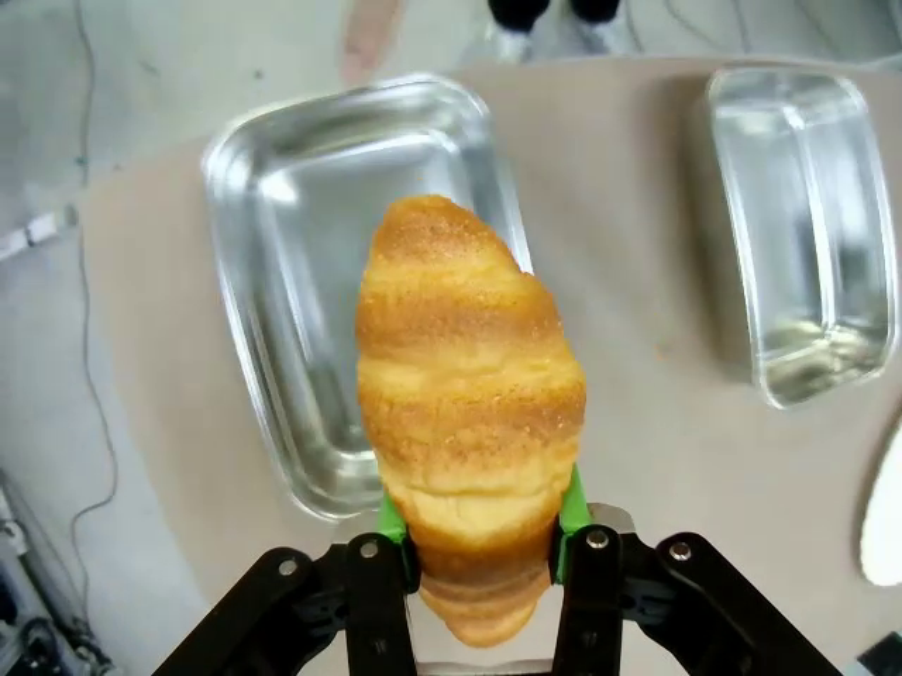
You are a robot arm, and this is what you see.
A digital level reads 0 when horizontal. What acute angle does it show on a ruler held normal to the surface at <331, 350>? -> 81 degrees.
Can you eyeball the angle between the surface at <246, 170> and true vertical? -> 8 degrees.
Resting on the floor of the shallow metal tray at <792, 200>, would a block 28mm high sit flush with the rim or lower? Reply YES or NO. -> YES.
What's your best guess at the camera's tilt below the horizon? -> 81 degrees.
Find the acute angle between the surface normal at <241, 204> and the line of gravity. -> 81 degrees.
